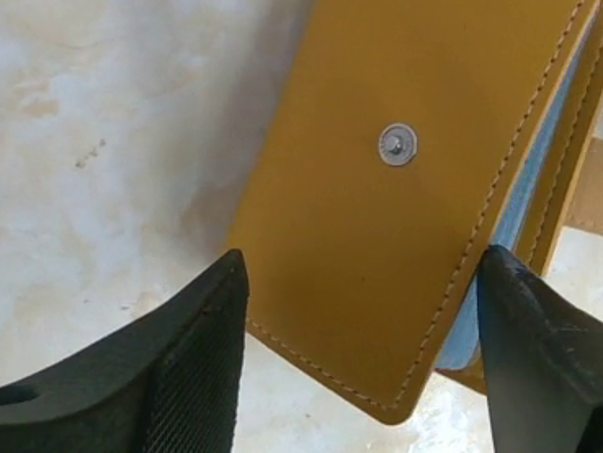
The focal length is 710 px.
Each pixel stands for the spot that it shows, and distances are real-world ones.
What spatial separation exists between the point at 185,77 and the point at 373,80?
51 mm

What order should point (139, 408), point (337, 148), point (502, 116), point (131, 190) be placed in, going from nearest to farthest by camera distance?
1. point (139, 408)
2. point (502, 116)
3. point (337, 148)
4. point (131, 190)

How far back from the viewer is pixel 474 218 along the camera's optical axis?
138mm

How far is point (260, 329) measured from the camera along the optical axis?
0.530 ft

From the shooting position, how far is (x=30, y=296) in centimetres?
18.0

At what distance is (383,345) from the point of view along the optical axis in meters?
0.145

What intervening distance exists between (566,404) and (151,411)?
45 millimetres

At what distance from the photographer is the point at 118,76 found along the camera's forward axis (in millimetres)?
172

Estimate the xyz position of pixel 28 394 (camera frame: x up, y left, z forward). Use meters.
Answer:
(-0.018, 0.029, 0.079)

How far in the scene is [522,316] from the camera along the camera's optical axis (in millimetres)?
104

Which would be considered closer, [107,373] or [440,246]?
[107,373]

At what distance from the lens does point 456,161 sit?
5.56 inches

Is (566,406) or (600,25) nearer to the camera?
(566,406)

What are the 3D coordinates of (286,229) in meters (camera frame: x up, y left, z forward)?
(-0.001, 0.003, 0.162)

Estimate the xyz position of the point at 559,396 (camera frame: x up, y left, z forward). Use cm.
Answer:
(-1.9, -2.9, 7.9)

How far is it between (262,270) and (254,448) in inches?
2.92

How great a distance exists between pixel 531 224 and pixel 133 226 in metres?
0.098

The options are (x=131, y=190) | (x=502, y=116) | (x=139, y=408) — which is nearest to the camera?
(x=139, y=408)

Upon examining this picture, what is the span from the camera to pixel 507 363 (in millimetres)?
107

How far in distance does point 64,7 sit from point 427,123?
0.088 metres

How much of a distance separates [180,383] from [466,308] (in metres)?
0.071

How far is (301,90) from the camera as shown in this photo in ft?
0.541

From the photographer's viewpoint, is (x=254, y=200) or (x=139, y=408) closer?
(x=139, y=408)
